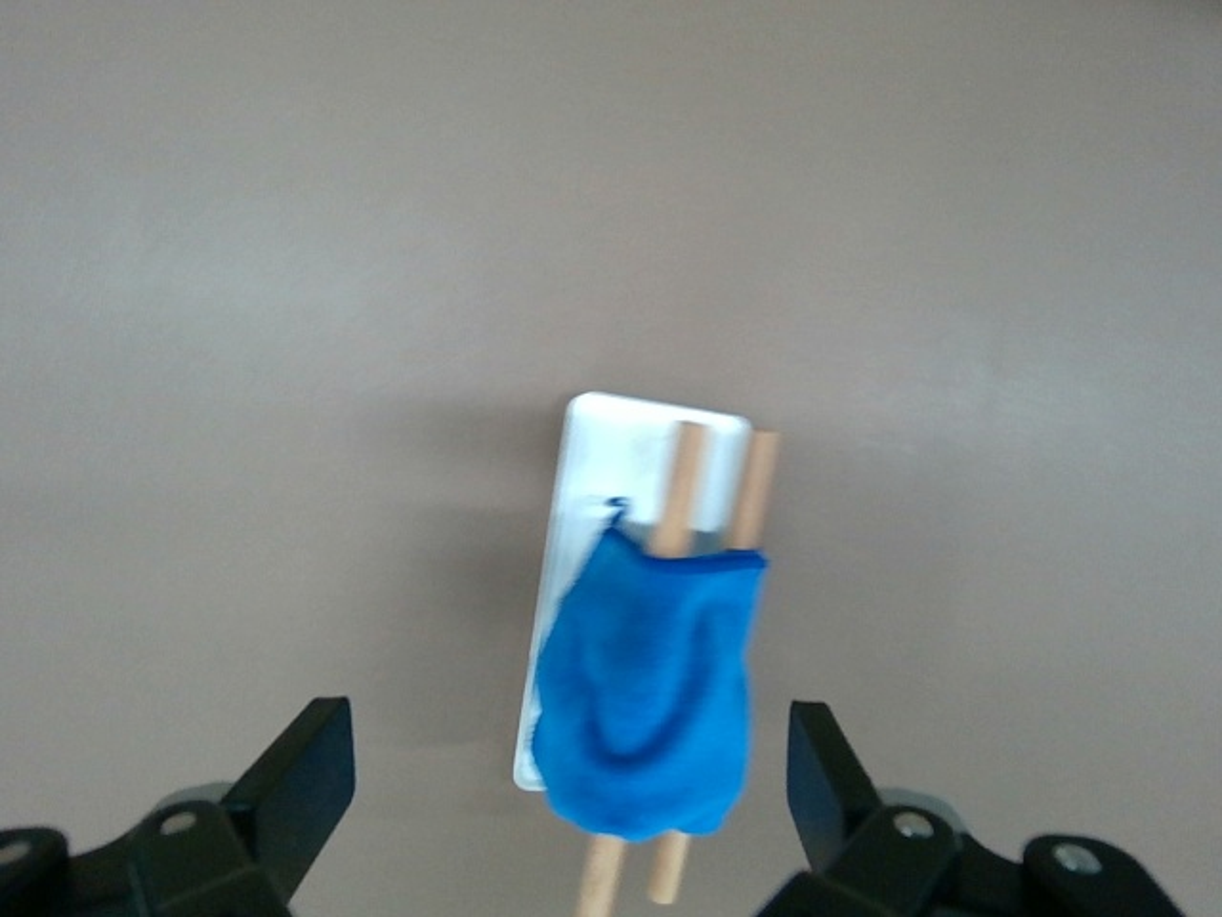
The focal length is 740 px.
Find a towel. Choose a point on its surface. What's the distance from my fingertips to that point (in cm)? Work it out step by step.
Where the fingertips would meet: pixel (570, 746), depth ≈ 16.4 cm
Towel: pixel (642, 730), depth ≈ 31.5 cm
Forward = object depth - fingertip depth = 31.5 - 16.4 = 15.1 cm
Right of the fingertips ≈ 2.1 cm
Down from the fingertips ≈ 5.0 cm
Distance = √(forward² + right² + down²) = √(15.1² + 2.1² + 5.0²) = 16.0 cm
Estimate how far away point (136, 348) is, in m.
0.388
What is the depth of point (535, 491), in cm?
43.4
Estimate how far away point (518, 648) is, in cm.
44.4
